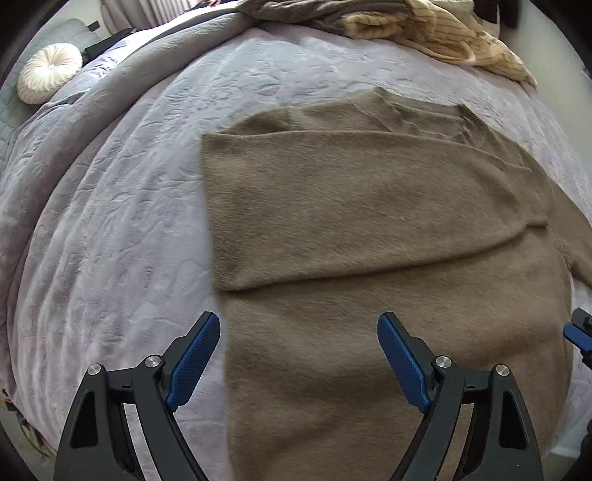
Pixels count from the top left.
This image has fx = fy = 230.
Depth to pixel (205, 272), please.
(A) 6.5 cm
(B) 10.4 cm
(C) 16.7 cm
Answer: (C) 16.7 cm
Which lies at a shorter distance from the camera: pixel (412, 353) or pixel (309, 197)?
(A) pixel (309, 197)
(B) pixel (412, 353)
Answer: (B) pixel (412, 353)
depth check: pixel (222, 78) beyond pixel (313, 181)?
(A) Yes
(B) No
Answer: (A) Yes
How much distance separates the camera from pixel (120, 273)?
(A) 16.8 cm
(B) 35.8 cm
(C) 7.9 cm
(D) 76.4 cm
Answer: (A) 16.8 cm
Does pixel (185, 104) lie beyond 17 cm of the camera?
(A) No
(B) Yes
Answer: (B) Yes
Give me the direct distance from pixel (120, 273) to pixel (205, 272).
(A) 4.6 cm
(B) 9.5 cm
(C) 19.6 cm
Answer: (B) 9.5 cm
